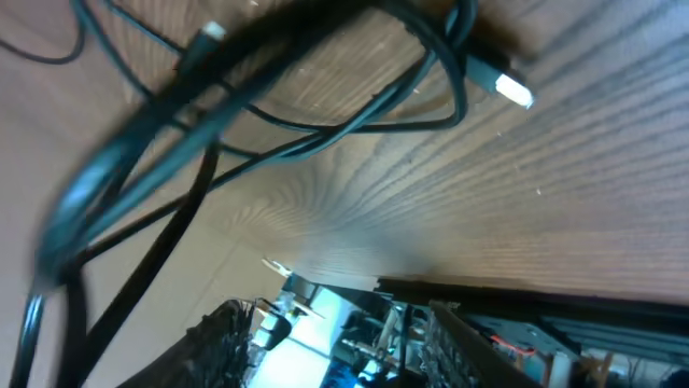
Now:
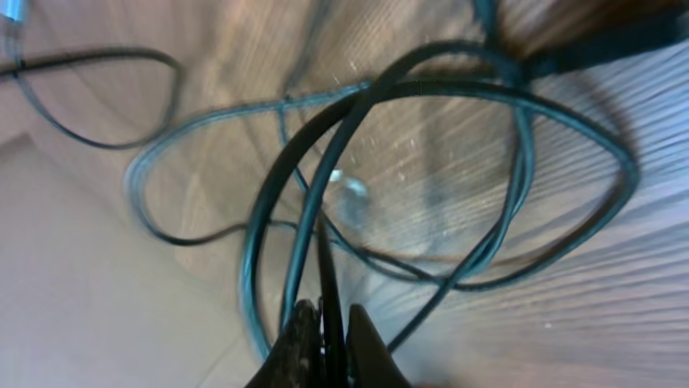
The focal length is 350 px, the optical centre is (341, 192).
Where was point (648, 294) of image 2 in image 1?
[669, 127]
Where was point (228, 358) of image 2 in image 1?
[222, 275]
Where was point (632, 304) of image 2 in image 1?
[645, 145]
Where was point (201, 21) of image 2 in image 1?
out of view
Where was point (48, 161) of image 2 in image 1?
out of view
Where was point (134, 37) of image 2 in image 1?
out of view
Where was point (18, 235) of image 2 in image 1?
out of view
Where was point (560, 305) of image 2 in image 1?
[555, 163]
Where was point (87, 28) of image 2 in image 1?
out of view
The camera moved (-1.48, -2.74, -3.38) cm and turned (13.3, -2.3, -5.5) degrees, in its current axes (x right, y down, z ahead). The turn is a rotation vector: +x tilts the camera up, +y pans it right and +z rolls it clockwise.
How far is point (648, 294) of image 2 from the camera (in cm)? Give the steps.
Same point in image 1: (669, 127)
Lens distortion: small
Corrected for the turn = (669, 127) rotated by (-13.3, 2.3, 5.5) degrees = (695, 241)
Parallax in y = 241 - 294 = -53 px
Pixels from centre = 241 - 192 = 49 px
Depth = (focal length * move down - pixels from centre * move ahead) / parallax = (350 * (-2.74) - 49 * (-3.38)) / (-53) = (-959 - (-165.62)) / (-53) = -793.38 / (-53) = 15.0 cm
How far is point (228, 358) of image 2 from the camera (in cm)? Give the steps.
Same point in image 1: (222, 275)
Lens distortion: small
Corrected for the turn = (222, 275) rotated by (-13.3, 2.3, 5.5) degrees = (216, 353)
Parallax in x = 216 - 228 = -12 px
Pixels from centre = 216 - 341 = -125 px
Depth = (focal length * move right - pixels from centre * move ahead) / parallax = (350 * (-1.48) - (-125) * (-3.38)) / (-12) = (-518 - 422.5) / (-12) = -940.5 / (-12) = 78.4 cm
